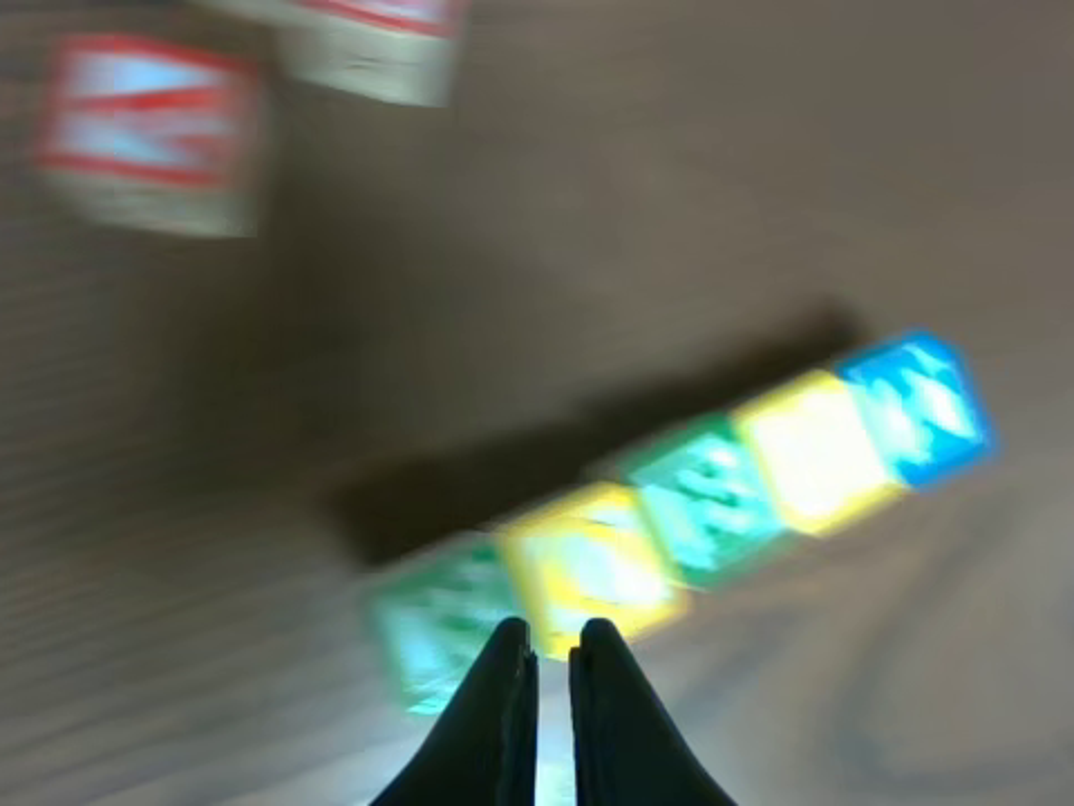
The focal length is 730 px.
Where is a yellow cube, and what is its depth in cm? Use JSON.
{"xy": [585, 563], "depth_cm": 15.6}
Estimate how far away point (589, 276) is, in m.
0.197
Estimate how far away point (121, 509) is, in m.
0.164
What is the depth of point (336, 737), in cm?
16.7
